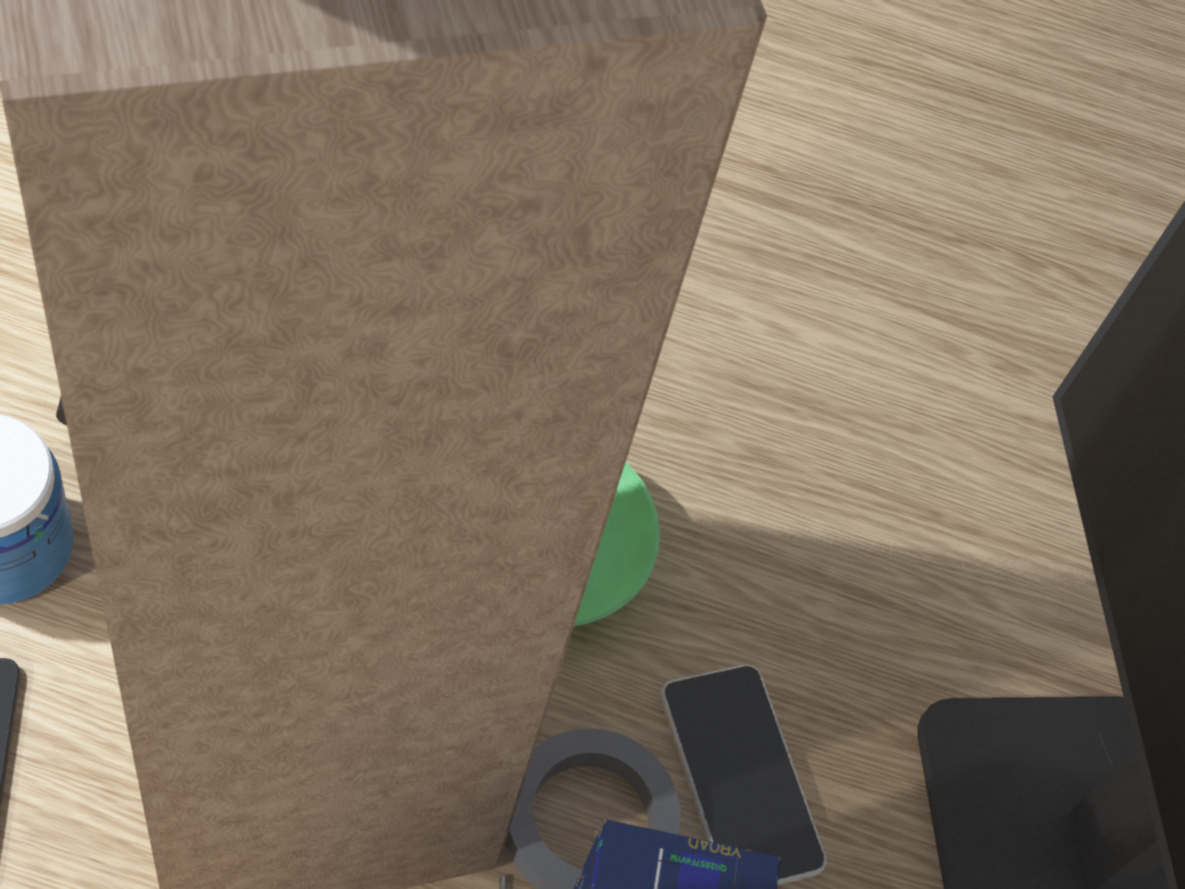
Operator: Is it more than 2500 mm from the camera to the phone at column 742, row 768? Reply YES or NO.
Robot: NO.
Operator: What's the depth of the point at column 340, row 875 in this frame?
Robot: Approximately 1041 mm.
Operator: Out of the point at column 972, row 519 and the point at column 342, row 861, which is closer in?
Robot: The point at column 342, row 861.
Operator: In terms of depth, which comes first from the camera: the point at column 567, row 690 or the point at column 52, row 131?
Robot: The point at column 52, row 131.
